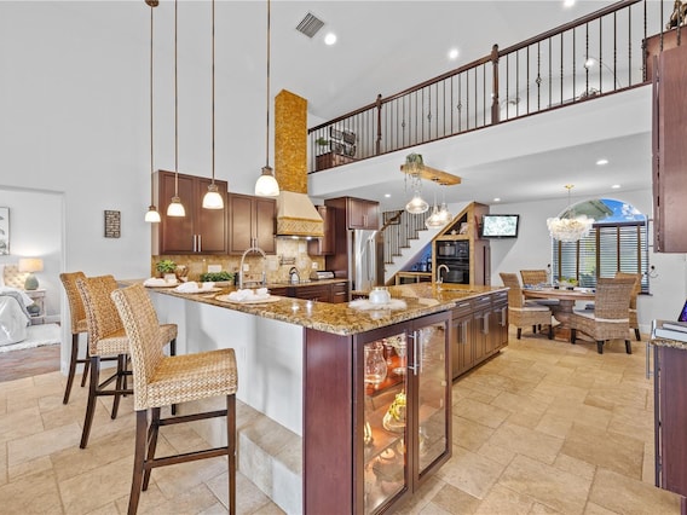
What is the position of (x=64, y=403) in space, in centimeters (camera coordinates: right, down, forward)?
(-257, 134, 295)

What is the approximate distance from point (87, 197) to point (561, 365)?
613 centimetres

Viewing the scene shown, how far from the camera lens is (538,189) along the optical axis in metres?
5.66

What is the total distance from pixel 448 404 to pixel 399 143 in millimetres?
7551

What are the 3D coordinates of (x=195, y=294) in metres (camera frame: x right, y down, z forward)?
(-1.29, 0.32, 2.82)

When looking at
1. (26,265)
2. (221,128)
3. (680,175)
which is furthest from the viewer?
(26,265)

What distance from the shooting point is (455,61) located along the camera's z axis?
623 centimetres

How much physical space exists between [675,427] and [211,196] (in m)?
3.37

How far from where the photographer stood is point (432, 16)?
5171 millimetres

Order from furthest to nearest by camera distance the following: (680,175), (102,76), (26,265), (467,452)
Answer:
(26,265), (102,76), (467,452), (680,175)

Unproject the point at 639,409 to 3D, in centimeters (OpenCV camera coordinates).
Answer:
(258, 133, 297)

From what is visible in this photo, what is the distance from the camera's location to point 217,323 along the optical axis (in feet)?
8.89

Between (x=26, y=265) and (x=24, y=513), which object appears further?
(x=26, y=265)

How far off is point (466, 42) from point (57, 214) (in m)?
8.81

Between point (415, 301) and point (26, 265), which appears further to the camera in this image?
point (26, 265)

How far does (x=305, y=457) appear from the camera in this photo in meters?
1.65

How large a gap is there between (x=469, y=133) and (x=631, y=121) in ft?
4.92

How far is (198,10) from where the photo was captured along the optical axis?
13.7 ft

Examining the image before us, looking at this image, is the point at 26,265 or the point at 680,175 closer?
the point at 680,175

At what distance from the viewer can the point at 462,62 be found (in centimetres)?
628

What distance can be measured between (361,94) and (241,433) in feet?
21.4

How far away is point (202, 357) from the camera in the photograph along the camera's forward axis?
1.92m

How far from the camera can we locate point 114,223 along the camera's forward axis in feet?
13.4
